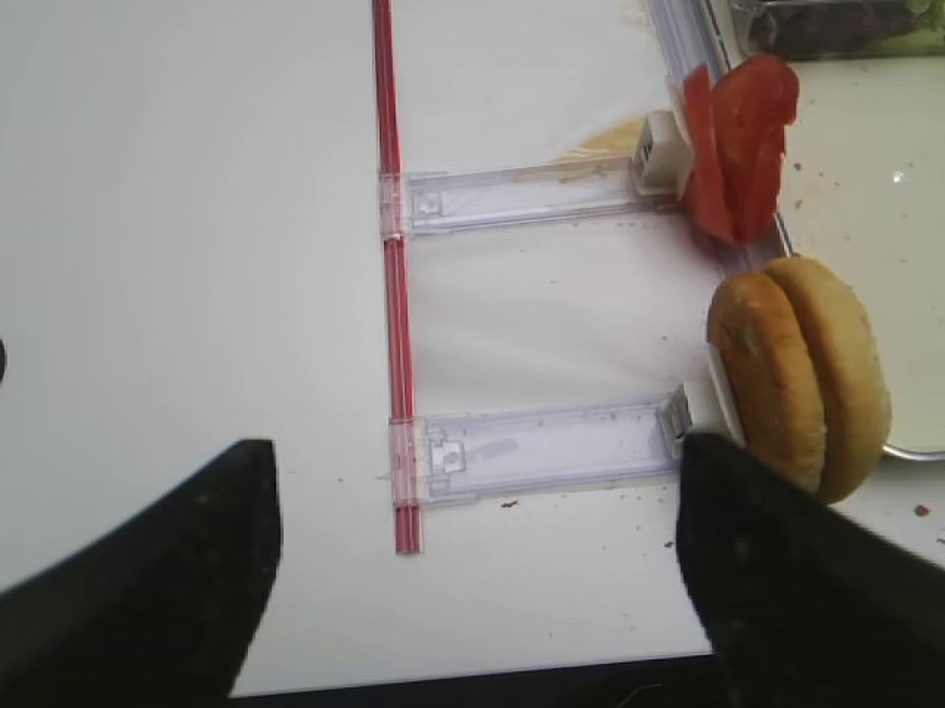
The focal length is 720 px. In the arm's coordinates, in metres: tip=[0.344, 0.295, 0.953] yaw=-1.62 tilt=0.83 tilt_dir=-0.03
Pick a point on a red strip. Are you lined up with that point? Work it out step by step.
Red strip: at (408, 542)
Going straight down, the gripper lands at: (483, 597)
Error right in the image: about -0.032 m
Error up in the image: about 0.021 m
Image right, in the arm's axes = (cos(yaw), sin(yaw)) = (cos(-1.62), sin(-1.62)) = (-0.049, -0.999)
Image up, in the arm's axes = (-sin(yaw), cos(yaw)) = (0.999, -0.049)
Move = error right * image right + error up * image up = -0.032 * (-0.049, -0.999) + 0.021 * (0.999, -0.049) = (0.023, 0.031) m
New position = tip + move = (0.344, 0.295) + (0.023, 0.031) = (0.367, 0.326) m
Distance to move = sqrt(0.023^2 + 0.031^2) = 0.039 m
Lined up (within 0.02 m)? 0.039 >= 0.02, so no
